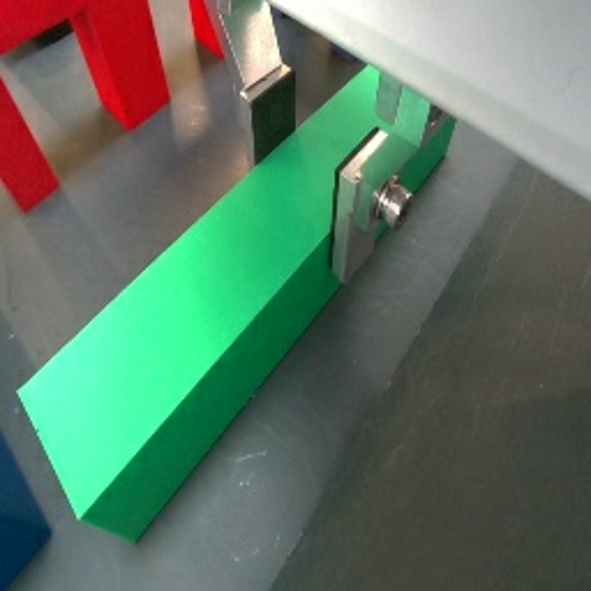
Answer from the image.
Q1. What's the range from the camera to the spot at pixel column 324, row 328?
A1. Around 15 cm.

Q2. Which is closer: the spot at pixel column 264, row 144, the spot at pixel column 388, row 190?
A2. The spot at pixel column 388, row 190.

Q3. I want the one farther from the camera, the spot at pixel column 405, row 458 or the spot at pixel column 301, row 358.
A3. The spot at pixel column 301, row 358.

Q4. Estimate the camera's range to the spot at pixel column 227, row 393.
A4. Around 13 cm.

